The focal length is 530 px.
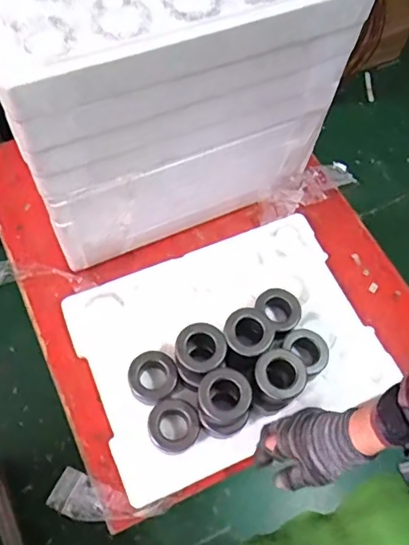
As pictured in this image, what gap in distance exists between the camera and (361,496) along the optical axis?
60.7 centimetres

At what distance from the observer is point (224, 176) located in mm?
735

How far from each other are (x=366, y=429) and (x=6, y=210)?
0.58 metres

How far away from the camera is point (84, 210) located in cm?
62.8

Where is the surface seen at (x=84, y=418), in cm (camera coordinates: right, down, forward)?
(-15.2, 18.4, 67.5)

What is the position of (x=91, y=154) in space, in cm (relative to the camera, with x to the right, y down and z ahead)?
(-11.8, -12.3, 54.9)

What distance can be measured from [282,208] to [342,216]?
0.344 ft

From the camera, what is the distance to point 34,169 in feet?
1.76

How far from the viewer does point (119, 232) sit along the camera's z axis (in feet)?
2.29

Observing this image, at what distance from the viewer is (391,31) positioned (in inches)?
65.44

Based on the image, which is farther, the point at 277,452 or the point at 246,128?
the point at 246,128

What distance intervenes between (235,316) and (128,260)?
201mm

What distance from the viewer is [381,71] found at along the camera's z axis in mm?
2005

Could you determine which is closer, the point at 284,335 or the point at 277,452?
the point at 277,452

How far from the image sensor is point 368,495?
591 mm

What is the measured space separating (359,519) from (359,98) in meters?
1.53

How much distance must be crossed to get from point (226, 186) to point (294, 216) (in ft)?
0.40

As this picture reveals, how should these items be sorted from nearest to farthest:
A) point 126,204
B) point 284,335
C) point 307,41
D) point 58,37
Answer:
point 58,37
point 307,41
point 126,204
point 284,335

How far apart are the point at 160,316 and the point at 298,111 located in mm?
326

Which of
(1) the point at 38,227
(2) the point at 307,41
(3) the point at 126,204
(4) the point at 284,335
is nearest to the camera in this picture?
(2) the point at 307,41

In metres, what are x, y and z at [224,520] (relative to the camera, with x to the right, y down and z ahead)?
(0.045, 0.570, 1.243)

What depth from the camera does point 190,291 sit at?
73.5 cm

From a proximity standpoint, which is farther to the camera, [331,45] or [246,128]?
[246,128]
